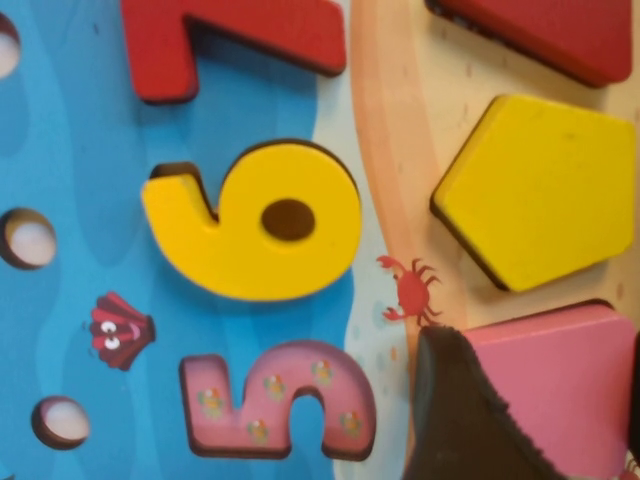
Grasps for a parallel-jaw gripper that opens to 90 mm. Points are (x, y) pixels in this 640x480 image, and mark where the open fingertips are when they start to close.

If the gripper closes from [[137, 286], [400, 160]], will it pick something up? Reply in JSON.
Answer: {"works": true}

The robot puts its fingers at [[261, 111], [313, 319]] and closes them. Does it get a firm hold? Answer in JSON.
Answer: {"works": true}

